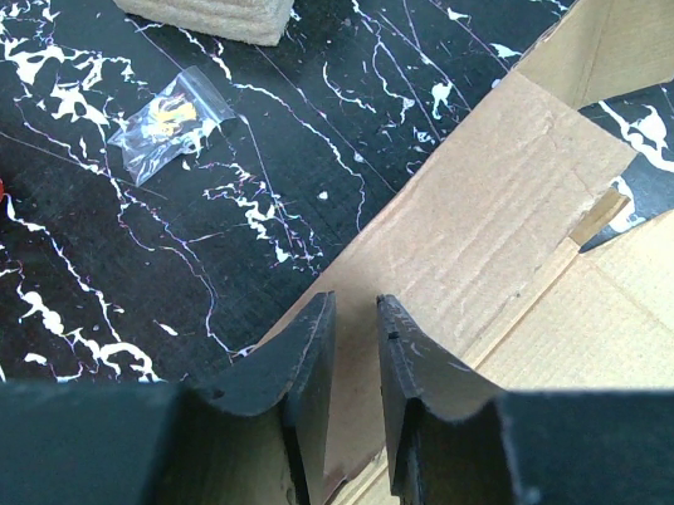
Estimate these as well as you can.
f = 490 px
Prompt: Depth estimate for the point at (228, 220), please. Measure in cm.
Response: around 25.5 cm

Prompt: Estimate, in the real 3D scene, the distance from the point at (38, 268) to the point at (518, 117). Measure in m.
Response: around 0.244 m

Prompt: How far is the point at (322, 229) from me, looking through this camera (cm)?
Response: around 24.9 cm

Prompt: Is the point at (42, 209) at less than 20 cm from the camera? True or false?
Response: false

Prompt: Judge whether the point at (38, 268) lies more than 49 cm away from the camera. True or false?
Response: false

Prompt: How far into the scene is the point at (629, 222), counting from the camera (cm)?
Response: around 23.4 cm

